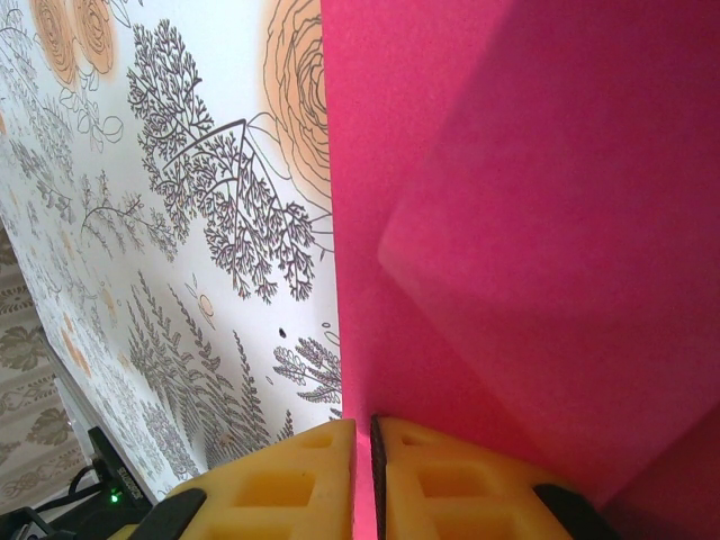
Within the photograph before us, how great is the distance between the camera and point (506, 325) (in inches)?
2.44

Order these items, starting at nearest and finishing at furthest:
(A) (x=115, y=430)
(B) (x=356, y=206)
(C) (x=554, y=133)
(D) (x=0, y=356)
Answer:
(C) (x=554, y=133), (B) (x=356, y=206), (A) (x=115, y=430), (D) (x=0, y=356)

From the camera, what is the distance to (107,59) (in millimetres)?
130

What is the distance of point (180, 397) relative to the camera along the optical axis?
0.196m

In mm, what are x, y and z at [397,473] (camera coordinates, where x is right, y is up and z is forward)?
(5, -31, 66)

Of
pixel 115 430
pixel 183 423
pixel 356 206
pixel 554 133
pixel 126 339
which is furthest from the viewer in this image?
pixel 115 430

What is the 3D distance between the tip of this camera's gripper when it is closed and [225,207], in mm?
64

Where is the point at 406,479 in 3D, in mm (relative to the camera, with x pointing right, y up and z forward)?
(6, -31, 64)

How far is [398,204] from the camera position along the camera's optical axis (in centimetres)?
6.8

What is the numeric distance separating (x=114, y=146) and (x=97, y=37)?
0.034 m

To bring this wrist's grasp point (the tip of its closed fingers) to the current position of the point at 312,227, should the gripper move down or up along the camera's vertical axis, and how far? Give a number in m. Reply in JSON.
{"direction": "up", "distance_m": 0.044}

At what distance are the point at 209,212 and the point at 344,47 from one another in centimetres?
6.7

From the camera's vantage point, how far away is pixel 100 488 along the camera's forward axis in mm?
411

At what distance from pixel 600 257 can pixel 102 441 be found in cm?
50.5

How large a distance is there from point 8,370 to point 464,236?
723 millimetres

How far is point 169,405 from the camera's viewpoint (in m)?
0.214

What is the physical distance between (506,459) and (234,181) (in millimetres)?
80

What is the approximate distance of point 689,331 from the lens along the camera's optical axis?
47 millimetres

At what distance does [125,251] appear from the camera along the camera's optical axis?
18.1 cm

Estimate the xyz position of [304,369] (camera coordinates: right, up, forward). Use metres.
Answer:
(-0.015, -0.025, 0.108)

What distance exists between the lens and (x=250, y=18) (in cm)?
8.0

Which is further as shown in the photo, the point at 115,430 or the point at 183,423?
the point at 115,430

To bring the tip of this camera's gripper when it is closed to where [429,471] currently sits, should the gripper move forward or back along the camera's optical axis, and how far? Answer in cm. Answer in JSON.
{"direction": "back", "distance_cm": 2.4}

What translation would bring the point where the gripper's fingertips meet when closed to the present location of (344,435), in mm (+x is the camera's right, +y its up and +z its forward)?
(-5, 5, -14)

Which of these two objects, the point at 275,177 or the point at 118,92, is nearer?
the point at 275,177

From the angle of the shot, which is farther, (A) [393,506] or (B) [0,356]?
(B) [0,356]
